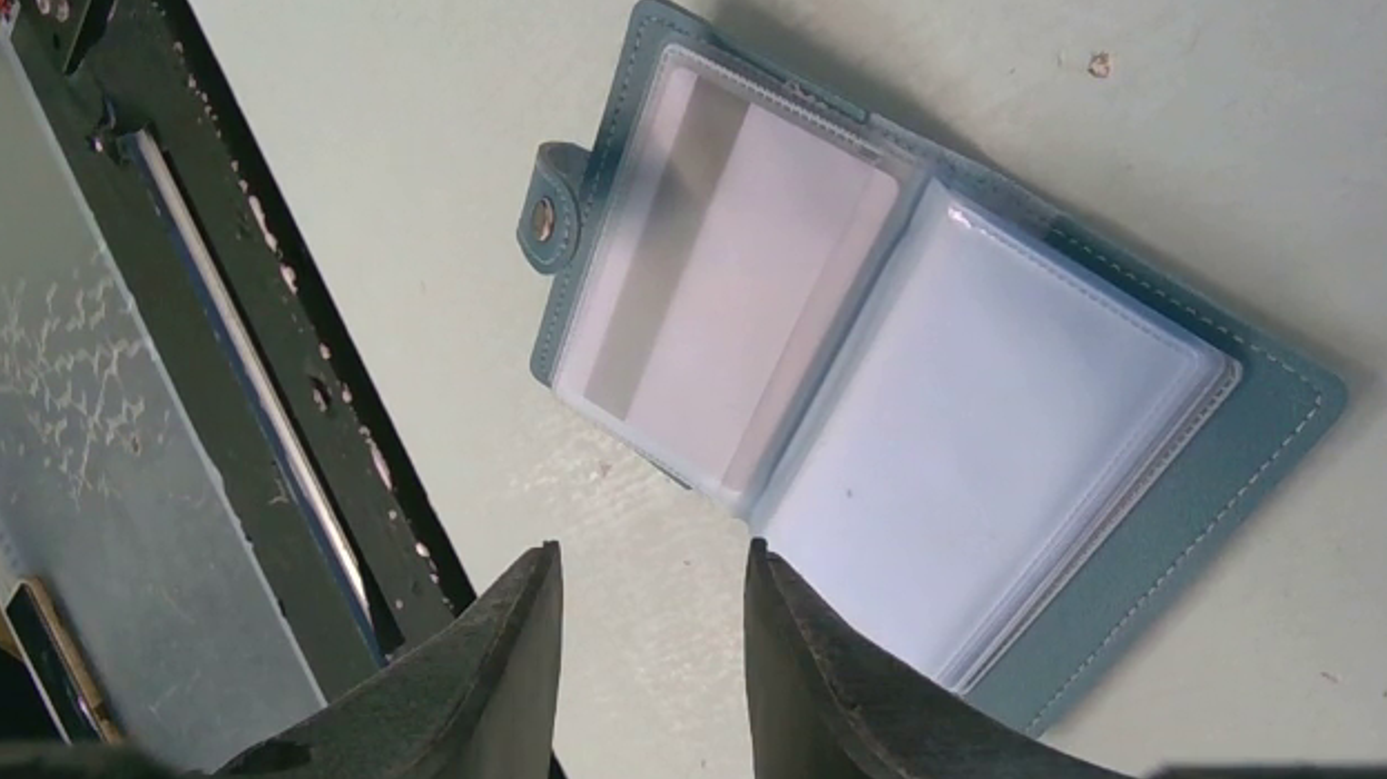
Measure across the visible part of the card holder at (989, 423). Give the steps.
True span ≈ 16.4 cm
Edges: (549, 147), (1196, 568)
Span in pixels = √((1196 − 549)² + (568 − 147)²) = 772 px
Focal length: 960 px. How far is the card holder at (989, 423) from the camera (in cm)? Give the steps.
Distance = focal length × true span ÷ span in pixels = 960 × 16.4 ÷ 772 = 20.4 cm
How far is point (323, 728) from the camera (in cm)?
8.0
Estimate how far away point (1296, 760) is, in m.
0.18
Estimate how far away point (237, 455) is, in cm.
41.1
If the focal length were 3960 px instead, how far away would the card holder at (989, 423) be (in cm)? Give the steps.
Distance = focal length × true span ÷ span in pixels = 3960 × 16.4 ÷ 772 = 84.1 cm
